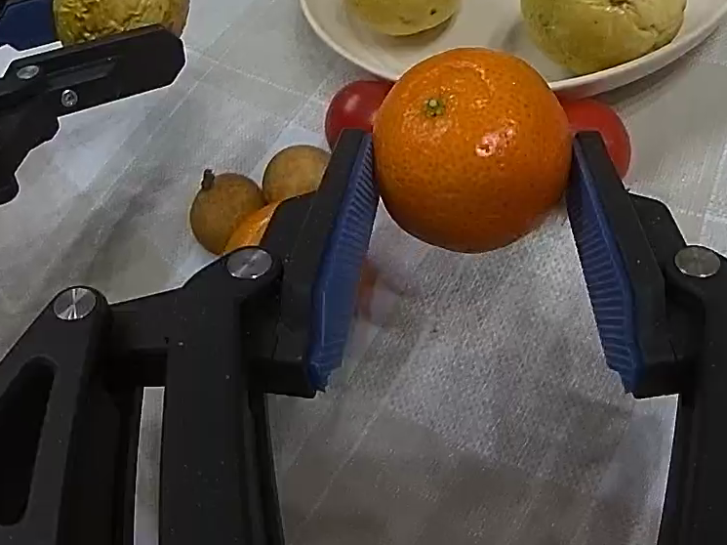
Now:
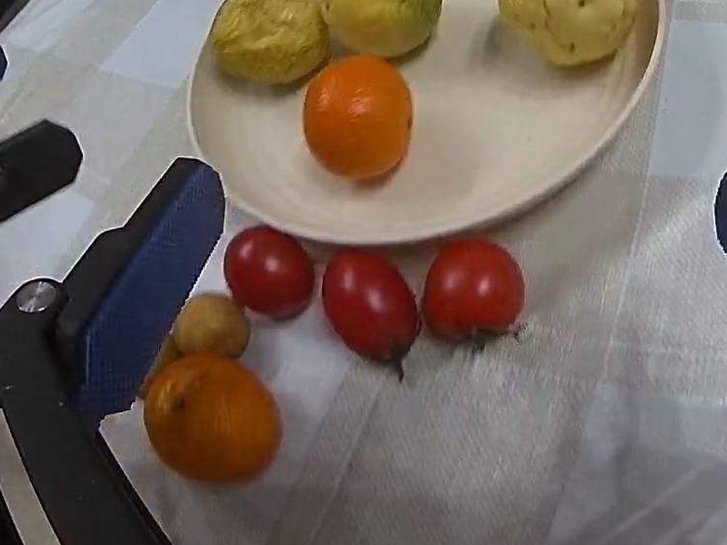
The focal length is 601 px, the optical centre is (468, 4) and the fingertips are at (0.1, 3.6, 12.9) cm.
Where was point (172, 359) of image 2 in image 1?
[258, 208]
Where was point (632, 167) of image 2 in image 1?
out of view
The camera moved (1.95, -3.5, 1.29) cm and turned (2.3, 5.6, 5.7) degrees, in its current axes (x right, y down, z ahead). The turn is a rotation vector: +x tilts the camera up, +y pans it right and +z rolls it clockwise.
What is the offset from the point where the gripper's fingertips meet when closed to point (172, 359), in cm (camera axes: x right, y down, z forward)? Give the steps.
Match in image 1: (258, 208)
Lens distortion: too large to triangulate
Depth ≈ 14.6 cm
Right of the camera ≈ -9.2 cm
Down from the camera ≈ 11.1 cm
Offset = (right, down, depth) - fingertips = (-9.2, 11.1, 14.6) - (0.1, 3.6, 12.9) = (-9.3, 7.5, 1.7) cm
Between the fingers? no
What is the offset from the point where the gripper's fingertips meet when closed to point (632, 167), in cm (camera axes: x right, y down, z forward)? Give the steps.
Match in image 1: out of view, so can't triangulate
Depth ≈ 19.1 cm
Right of the camera ≈ 5.5 cm
Down from the camera ≈ 5.5 cm
Offset = (right, down, depth) - fingertips = (5.5, 5.5, 19.1) - (0.1, 3.6, 12.9) = (5.4, 1.9, 6.2) cm
Between the fingers? no
